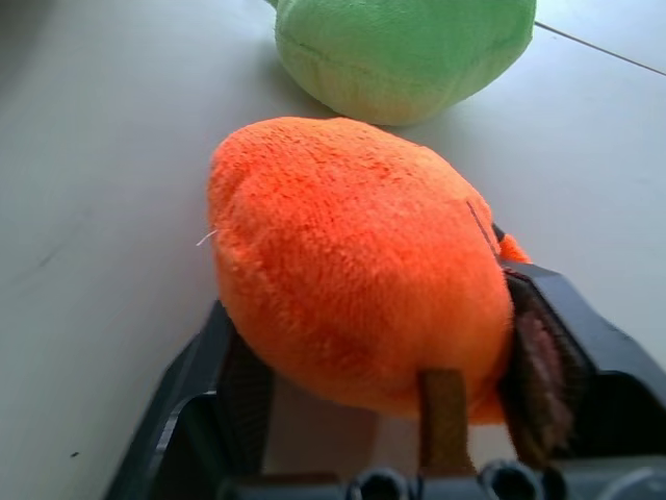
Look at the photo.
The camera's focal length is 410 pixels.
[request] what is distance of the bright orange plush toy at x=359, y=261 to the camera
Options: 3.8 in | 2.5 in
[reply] 2.5 in
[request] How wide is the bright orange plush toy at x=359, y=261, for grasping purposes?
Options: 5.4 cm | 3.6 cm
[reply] 5.4 cm
